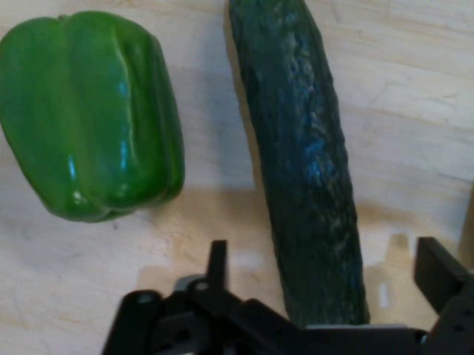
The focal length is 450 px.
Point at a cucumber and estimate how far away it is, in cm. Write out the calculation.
Pixel: (286, 78)
Edges: (261, 168), (346, 152)
Span in the image = sqrt((346 - 261)^2 + (168 - 152)^2) = 86 px
Actual span ≈ 3.6 cm
Distance = focal length * actual span / span in the image = 450 * 3.6 / 86 = 18.8 cm
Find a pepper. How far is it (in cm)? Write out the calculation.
Pixel: (89, 120)
Edges: (63, 15), (114, 217)
Span in the image = sqrt((114 - 63)^2 + (217 - 15)^2) = 208 px
Actual span ≈ 8.6 cm
Distance = focal length * actual span / span in the image = 450 * 8.6 / 208 = 18.6 cm
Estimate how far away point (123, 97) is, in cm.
17.5
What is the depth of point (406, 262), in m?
0.212
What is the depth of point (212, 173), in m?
0.227
